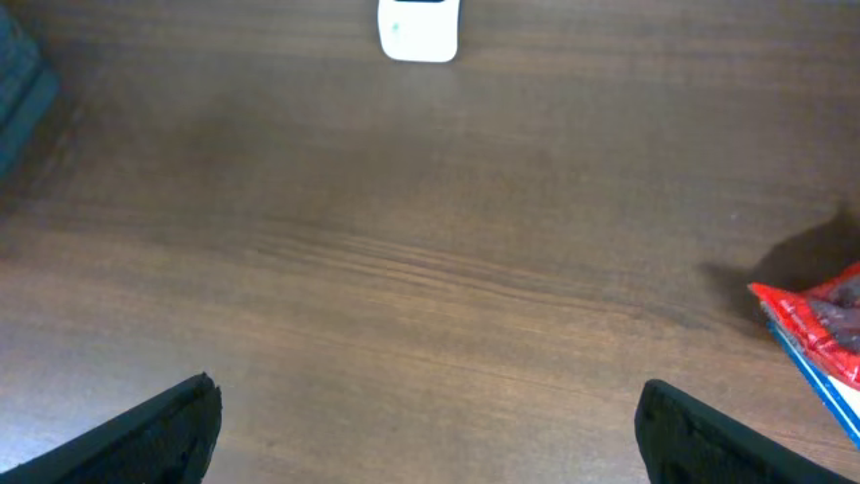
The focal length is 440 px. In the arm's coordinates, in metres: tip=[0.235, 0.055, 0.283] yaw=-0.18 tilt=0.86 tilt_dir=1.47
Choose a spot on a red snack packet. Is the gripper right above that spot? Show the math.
Red snack packet: pixel (816, 313)
Spot straight below the gripper: (459, 429)
Error right in the picture ≈ 0.261 m
Error up in the picture ≈ 0.077 m
Picture right, in the arm's axes = (cos(yaw), sin(yaw)) = (cos(-0.18), sin(-0.18)) = (0.984, -0.179)
Picture up, in the arm's axes = (-sin(yaw), cos(yaw)) = (0.179, 0.984)
Move = error right × picture right + error up × picture up = 0.261 × (0.984, -0.179) + 0.077 × (0.179, 0.984) = (0.271, 0.029) m
Target = tip + move = (0.235, 0.055) + (0.271, 0.029) = (0.506, 0.084) m
Distance to move = √(0.271² + 0.029²) = 0.273 m
Lined up (within 0.02 m)? 0.273 ≥ 0.02, so no
